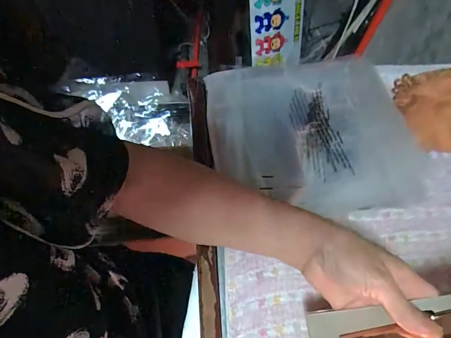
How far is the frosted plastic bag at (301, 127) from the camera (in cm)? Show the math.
Edges: (213, 155), (425, 155)
Physical size ≈ 29.9 cm
Size in pixels = 425 - 213 = 212 px
Focal length ≈ 300 px
Depth = focal length · physical size / size in pixels = 300 · 29.9 / 212 = 42.3 cm
